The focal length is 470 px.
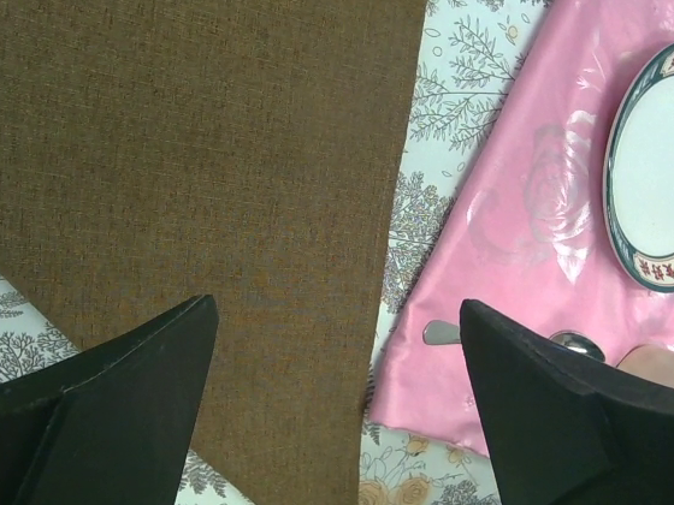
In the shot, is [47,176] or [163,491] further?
[47,176]

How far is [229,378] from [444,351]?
0.479 ft

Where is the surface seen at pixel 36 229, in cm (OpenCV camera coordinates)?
(-13.7, -1.1, 21.5)

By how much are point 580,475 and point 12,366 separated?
0.24 metres

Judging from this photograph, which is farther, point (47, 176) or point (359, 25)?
point (359, 25)

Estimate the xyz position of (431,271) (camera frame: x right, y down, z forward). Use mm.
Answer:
(61, 12, 303)

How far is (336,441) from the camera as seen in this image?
0.981 ft

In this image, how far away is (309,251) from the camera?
272mm

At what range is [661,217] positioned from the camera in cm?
38.9

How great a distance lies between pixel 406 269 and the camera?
304 mm

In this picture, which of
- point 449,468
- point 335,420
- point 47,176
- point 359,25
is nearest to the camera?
point 47,176

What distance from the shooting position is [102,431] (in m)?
0.08

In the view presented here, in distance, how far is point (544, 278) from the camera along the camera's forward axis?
35.1 centimetres

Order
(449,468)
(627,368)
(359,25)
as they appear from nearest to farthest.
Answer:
(359,25), (449,468), (627,368)

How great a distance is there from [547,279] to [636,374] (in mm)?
129

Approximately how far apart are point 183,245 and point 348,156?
10.4 cm

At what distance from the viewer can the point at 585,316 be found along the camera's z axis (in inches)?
14.61

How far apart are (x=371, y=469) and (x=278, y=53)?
26.8 centimetres

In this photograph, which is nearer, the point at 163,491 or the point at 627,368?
the point at 163,491

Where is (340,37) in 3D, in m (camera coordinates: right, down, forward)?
(0.002, -0.118, 0.258)

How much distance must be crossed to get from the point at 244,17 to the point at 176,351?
0.19 m

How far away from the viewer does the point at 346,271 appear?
0.928ft

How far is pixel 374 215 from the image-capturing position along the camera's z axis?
0.28 meters
